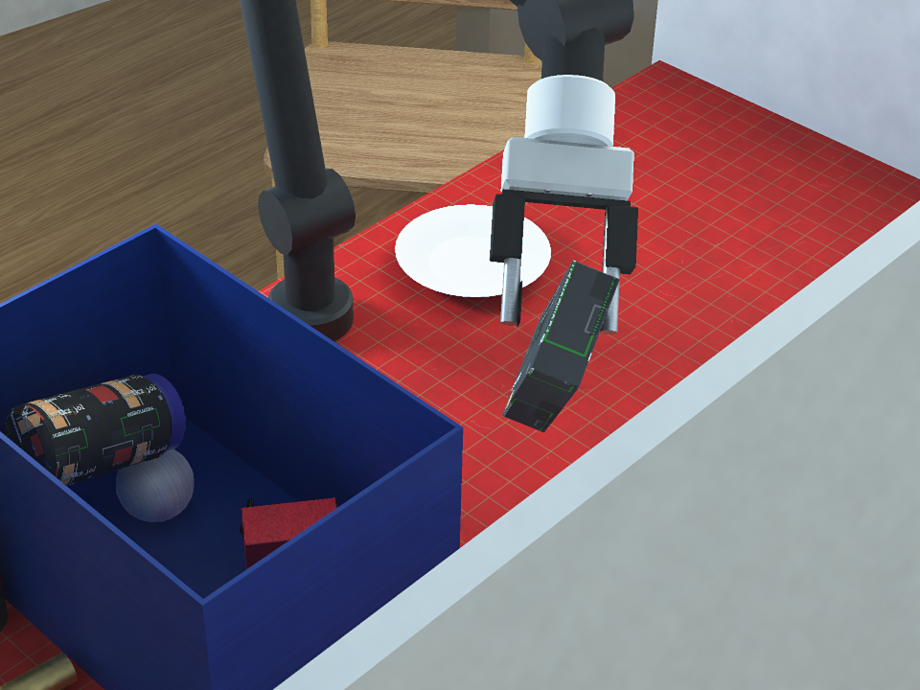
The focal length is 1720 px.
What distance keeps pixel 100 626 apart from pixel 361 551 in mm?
220

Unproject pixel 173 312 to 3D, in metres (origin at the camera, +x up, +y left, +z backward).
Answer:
(0.029, 0.262, -1.581)

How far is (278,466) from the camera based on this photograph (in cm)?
157.3

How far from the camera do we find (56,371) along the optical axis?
5.000 ft

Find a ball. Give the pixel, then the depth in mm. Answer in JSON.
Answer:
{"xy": [156, 487], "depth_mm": 1508}

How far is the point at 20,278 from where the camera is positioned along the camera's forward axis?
3283mm

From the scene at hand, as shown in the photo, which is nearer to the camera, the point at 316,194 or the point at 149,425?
the point at 149,425

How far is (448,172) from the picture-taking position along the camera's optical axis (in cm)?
276.9

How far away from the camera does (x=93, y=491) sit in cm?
158.2

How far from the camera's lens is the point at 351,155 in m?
2.799

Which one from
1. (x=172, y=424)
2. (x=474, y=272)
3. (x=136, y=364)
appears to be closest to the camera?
(x=172, y=424)

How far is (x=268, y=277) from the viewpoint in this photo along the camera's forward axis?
330.1 centimetres

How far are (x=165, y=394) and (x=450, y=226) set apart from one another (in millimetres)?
511

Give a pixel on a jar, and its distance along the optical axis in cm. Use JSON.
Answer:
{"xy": [100, 426], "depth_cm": 143.1}

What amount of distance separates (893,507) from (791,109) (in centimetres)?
107.5

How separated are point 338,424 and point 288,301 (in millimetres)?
317

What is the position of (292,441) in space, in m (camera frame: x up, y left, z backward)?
(-0.086, 0.149, -1.532)

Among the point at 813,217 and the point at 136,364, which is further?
the point at 813,217

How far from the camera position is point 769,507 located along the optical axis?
37.01 inches
